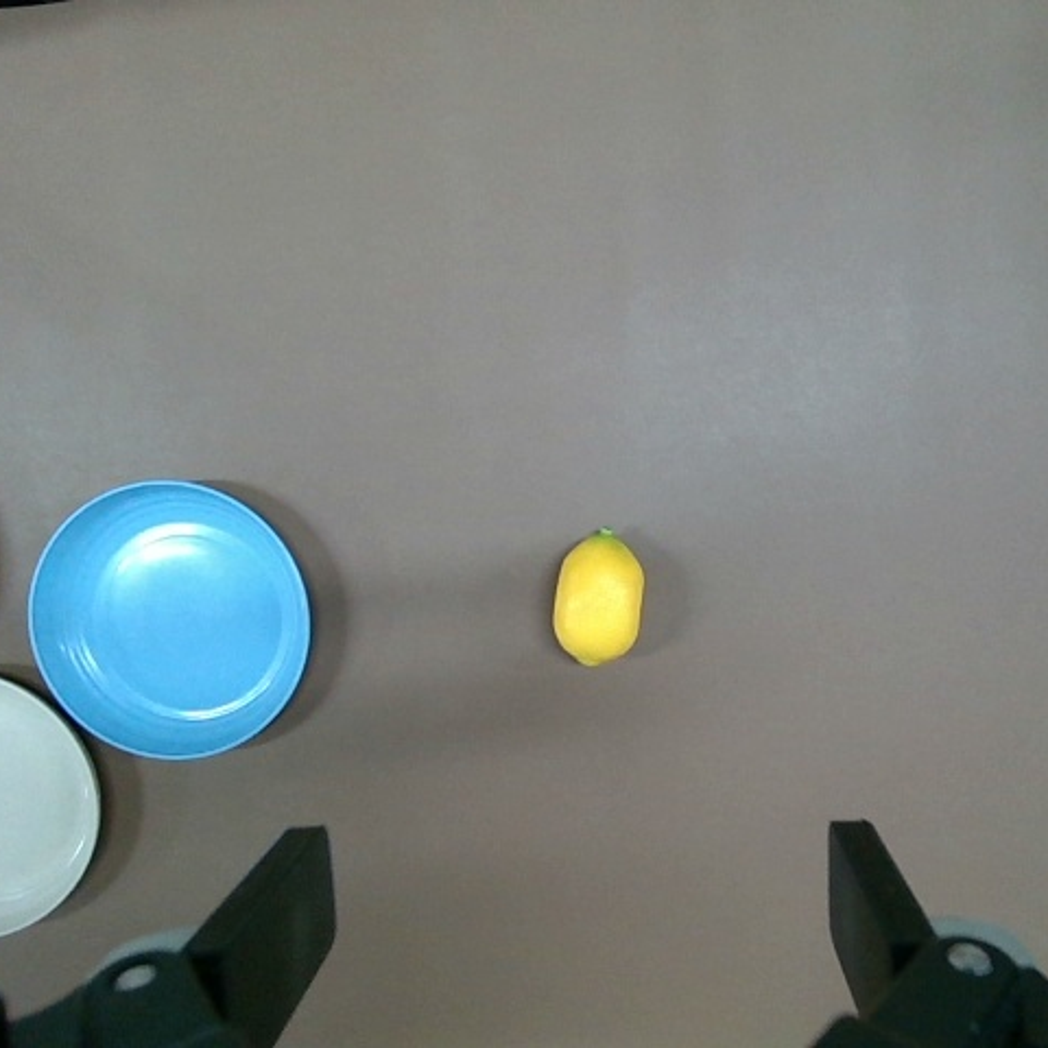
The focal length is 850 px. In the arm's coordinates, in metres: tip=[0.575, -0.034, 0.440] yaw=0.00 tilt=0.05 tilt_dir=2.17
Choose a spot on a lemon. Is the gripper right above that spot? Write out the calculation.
Lemon: pixel (601, 597)
Going straight down, the gripper lands at: (635, 575)
Offset right in the picture ≈ -0.022 m
Offset up in the picture ≈ -0.013 m
Picture right, in the arm's axes = (cos(yaw), sin(yaw)) = (cos(0.00), sin(0.00)) = (1.000, 0.000)
Picture up, in the arm's axes = (-sin(yaw), cos(yaw)) = (0.000, 1.000)
Move = offset right · picture right + offset up · picture up = -0.022 · (1.000, 0.000) + (-0.013) · (0.000, 1.000) = (-0.022, -0.013) m
New position = tip + move = (0.575, -0.034) + (-0.022, -0.013) = (0.553, -0.047) m
Distance to move = √((-0.022)² + (-0.013)²) = 0.026 m
Lined up (within 0.02 m)? 0.026 ≥ 0.02, so no
